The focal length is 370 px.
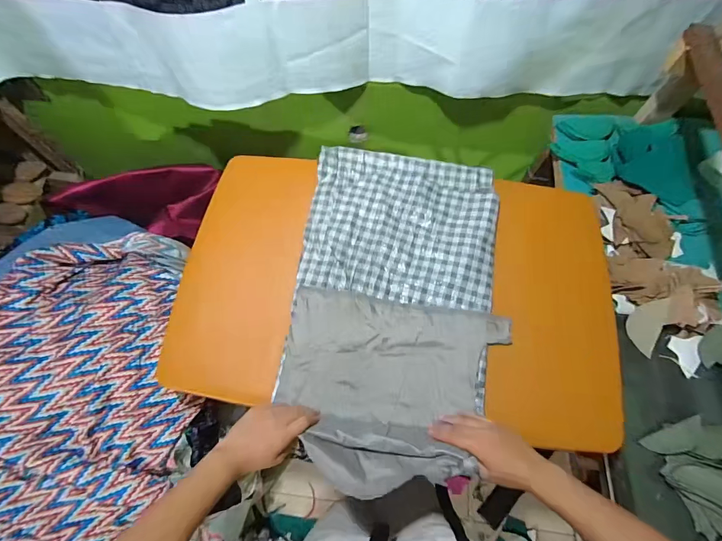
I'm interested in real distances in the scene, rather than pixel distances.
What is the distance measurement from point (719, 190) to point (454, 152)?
2.065 feet

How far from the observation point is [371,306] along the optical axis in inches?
24.48

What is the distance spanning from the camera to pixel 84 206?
1089mm

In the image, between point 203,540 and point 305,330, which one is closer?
point 305,330

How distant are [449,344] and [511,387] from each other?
0.231m

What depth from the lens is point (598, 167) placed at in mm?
839

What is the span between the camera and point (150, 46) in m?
0.857

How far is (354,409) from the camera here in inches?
22.27

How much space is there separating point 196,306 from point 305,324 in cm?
22.2

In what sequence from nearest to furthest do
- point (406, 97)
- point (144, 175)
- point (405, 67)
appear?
point (405, 67) < point (406, 97) < point (144, 175)

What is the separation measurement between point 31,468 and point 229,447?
0.457 meters

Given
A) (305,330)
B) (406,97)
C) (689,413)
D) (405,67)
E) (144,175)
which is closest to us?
(305,330)

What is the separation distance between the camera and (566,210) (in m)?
0.655

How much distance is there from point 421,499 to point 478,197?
0.631m

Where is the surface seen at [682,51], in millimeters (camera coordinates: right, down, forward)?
(599, -410, 694)

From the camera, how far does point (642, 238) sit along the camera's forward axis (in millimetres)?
790

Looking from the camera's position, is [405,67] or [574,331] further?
[405,67]

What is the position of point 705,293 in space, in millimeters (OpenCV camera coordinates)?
(643, 43, 693)

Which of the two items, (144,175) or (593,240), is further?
(144,175)

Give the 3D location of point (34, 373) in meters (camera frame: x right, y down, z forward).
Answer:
(-0.587, 0.186, 0.646)

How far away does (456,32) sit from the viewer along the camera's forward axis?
2.712 ft

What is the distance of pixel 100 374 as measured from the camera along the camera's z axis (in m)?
0.651

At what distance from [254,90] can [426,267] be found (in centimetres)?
65.5
